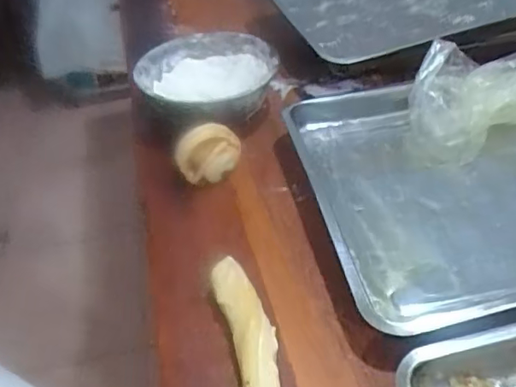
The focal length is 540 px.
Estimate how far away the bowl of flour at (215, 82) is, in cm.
89.4
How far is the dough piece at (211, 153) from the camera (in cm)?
74.1
